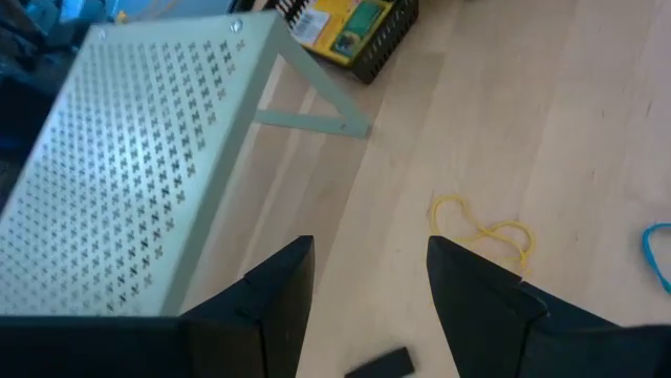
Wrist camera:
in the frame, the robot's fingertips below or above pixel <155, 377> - above
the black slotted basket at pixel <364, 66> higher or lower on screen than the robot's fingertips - higher
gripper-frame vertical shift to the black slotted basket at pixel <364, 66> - 5.8cm up
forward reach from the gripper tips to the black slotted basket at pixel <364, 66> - 24.1cm
